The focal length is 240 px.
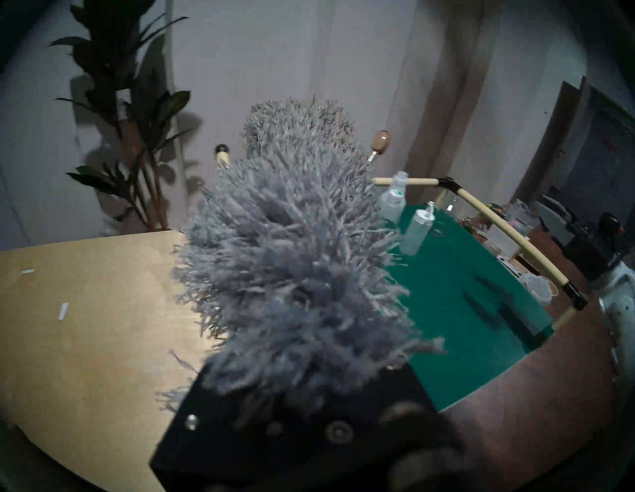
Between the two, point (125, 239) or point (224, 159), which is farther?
point (125, 239)

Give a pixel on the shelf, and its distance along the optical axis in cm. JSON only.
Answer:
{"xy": [463, 309], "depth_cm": 53.9}

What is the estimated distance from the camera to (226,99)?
4.254 ft

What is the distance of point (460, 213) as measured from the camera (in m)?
2.444

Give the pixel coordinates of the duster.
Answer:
[295, 247]

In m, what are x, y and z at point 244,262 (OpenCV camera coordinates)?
(-0.022, 0.006, 0.078)

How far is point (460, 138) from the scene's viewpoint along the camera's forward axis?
182.7 cm

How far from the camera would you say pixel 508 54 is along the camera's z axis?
140.3 centimetres

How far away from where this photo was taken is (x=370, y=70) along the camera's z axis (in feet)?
4.189

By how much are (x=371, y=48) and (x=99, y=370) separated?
1709mm

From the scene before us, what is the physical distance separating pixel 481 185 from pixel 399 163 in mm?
995

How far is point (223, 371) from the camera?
0.208ft

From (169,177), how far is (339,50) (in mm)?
1176

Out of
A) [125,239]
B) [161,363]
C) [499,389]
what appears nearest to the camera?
[161,363]

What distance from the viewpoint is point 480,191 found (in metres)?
2.330

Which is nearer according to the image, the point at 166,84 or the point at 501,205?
the point at 166,84

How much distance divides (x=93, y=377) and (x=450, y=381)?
2.085 ft

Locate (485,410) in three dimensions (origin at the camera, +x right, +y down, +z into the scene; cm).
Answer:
(89.6, 86.1, 104.1)

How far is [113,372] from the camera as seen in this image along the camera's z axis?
34.8 centimetres
